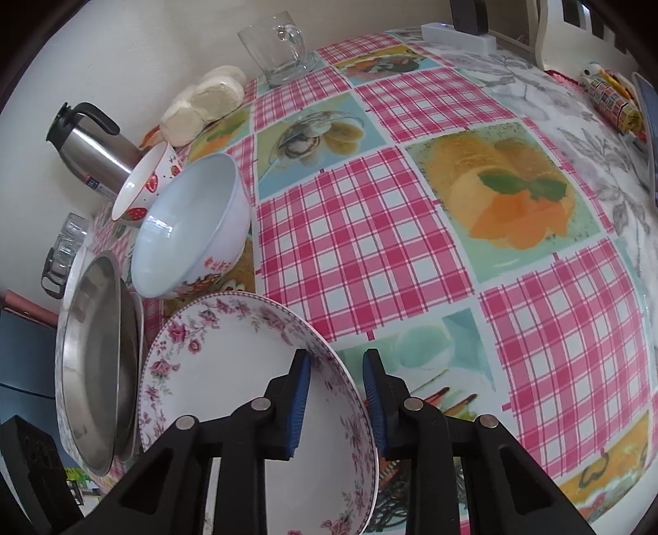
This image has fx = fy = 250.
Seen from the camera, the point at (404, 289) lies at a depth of 5.2 inches.
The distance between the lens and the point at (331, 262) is 6.0 inches.
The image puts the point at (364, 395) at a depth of 4.9 inches.
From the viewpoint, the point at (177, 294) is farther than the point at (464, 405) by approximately 1.1 inches.
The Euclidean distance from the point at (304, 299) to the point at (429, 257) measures 3.0 inches.
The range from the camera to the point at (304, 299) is 6.0 inches.
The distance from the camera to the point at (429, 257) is 5.2 inches.
